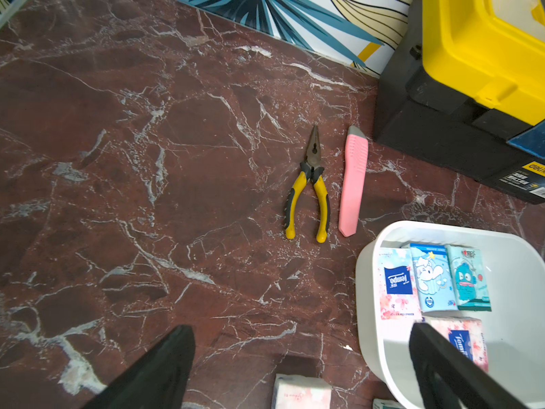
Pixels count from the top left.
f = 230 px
If this photo were flipped left to right, which half would the pink knife near <357, 142> appear in, right or left? Answer: left
Would a small rightward shift of the gripper, as seen by the wrist camera, take it toward or away from the pink knife near <357, 142>? Answer: toward
If the pliers near <312, 168> is handed over to where the teal pack near <466, 266> sits, which way does it travel in the image, left or right? Answer: right
After rotating the picture a whole turn, is the pliers near <312, 168> on the right or left of the light blue cartoon pack near <432, 276>? Answer: left
